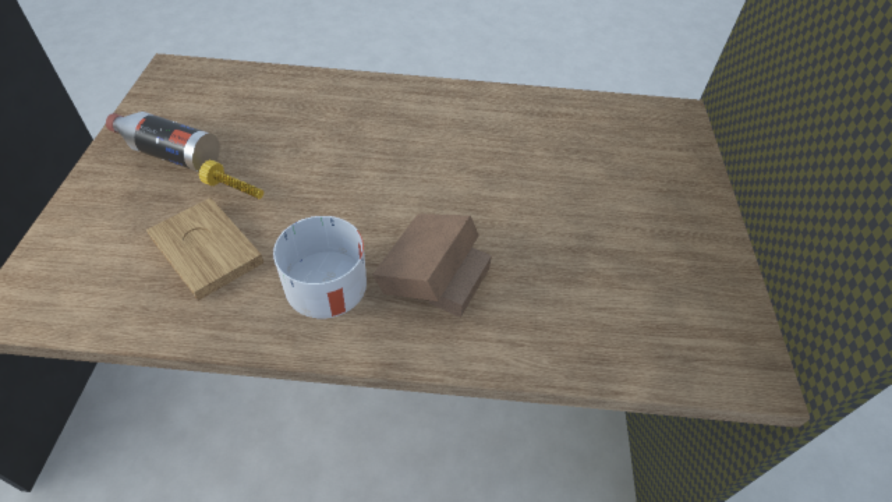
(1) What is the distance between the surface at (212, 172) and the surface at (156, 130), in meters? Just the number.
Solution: 0.11
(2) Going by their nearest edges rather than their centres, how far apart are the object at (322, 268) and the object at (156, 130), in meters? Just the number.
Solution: 0.24
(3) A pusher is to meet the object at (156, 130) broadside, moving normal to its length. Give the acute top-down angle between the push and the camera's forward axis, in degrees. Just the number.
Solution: 22
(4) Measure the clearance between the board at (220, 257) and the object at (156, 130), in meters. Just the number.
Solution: 0.07
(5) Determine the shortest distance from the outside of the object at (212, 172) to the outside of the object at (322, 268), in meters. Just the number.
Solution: 0.13
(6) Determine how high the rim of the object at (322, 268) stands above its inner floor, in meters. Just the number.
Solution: 0.07
